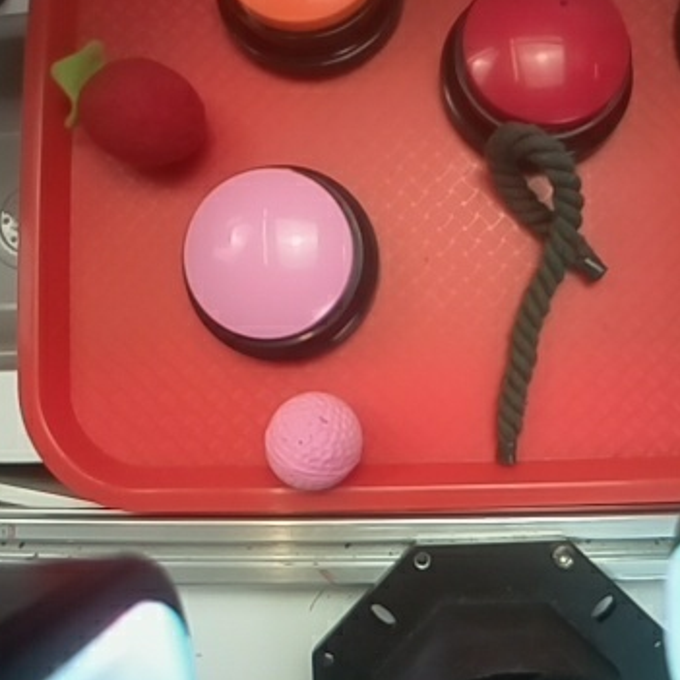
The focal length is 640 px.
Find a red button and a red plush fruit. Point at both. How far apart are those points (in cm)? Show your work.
Red button: pixel (541, 51), depth ≈ 25.9 cm
Red plush fruit: pixel (138, 111), depth ≈ 25.7 cm
Offset in the image plane ≈ 16.8 cm
Depth offset = 25.9 - 25.7 = 0.2 cm
Straight-line distance = √(offset in the image plane² + depth offset²) = √(16.8² + 0.2²) = 16.8 cm
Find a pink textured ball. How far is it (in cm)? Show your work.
Position in the image: (316, 440)
Edge pixels: (278, 477), (350, 404)
Span in the image = √((350 - 278)² + (477 - 404)²) = 103 px
Real span ≈ 4.2 cm
Distance = focal length · real span / span in the image = 640 · 4.2 / 103 = 26.1 cm
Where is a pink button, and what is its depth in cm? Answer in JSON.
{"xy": [276, 256], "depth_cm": 25.8}
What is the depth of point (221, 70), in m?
0.296
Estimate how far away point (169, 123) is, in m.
0.266
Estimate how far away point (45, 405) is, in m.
0.280
